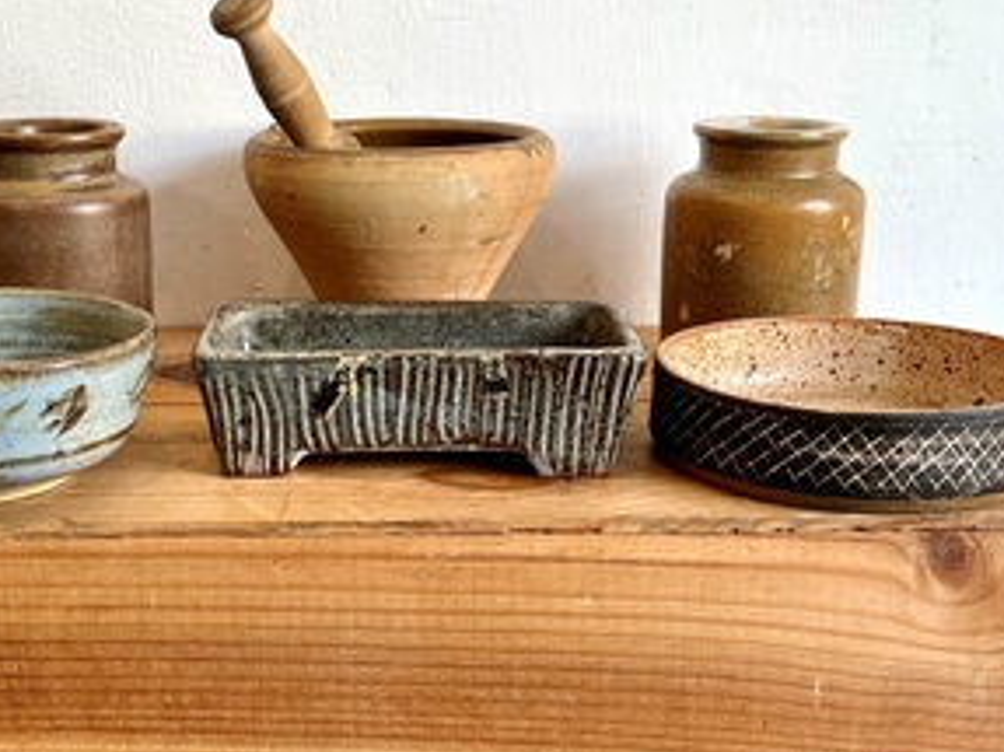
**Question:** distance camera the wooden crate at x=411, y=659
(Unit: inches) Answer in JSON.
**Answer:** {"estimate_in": 43}

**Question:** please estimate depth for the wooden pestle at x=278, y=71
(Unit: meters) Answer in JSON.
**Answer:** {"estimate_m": 1.18}

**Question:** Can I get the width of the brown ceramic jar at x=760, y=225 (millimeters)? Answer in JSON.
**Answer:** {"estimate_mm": 89}

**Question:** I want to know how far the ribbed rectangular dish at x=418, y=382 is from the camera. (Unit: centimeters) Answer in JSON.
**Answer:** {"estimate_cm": 110}

